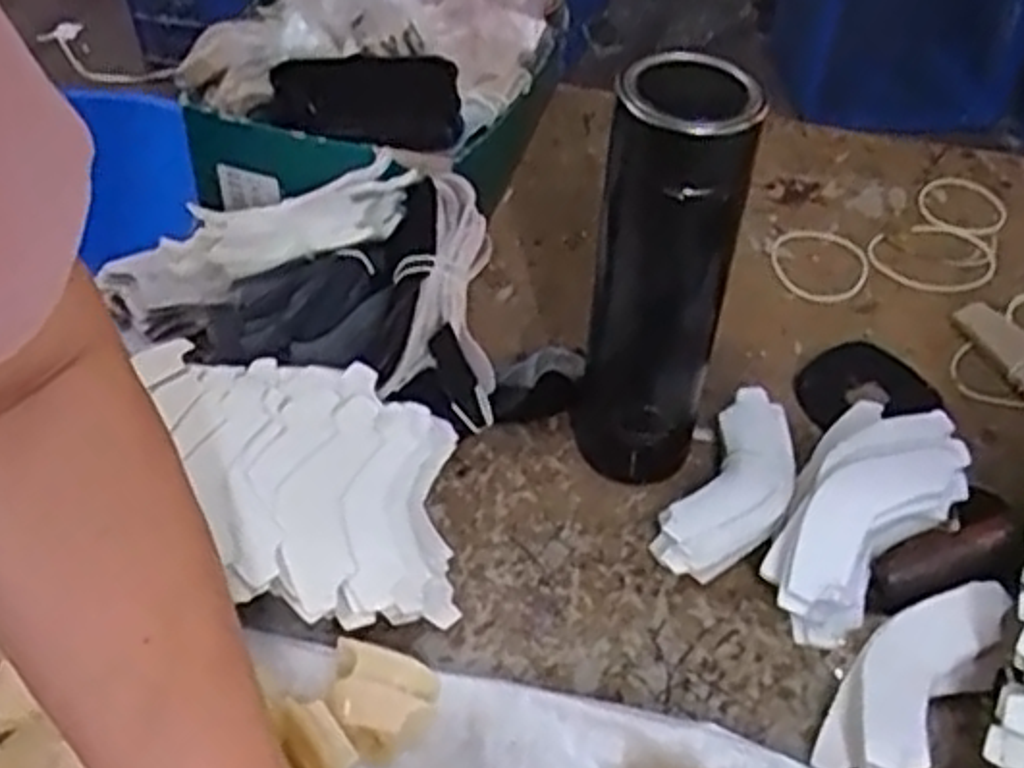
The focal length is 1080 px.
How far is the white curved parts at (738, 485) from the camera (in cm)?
57.7
